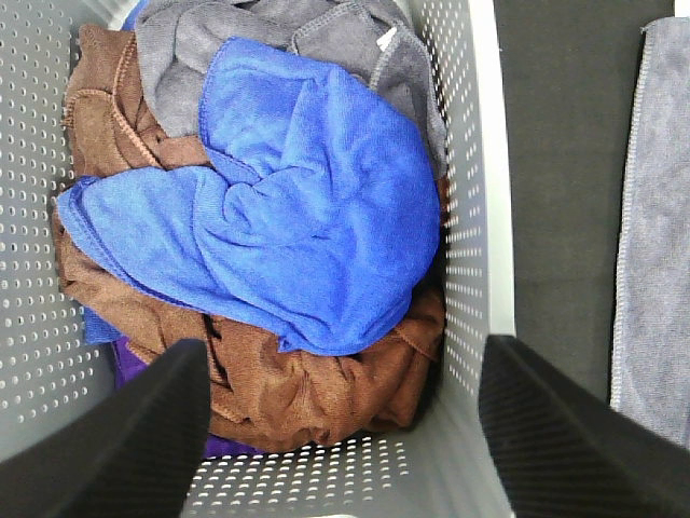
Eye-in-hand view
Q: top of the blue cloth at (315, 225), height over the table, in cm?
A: Approx. 8.2 cm
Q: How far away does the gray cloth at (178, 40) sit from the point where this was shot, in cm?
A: Approx. 33.3 cm
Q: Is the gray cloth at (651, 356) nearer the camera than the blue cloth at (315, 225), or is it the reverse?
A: The blue cloth
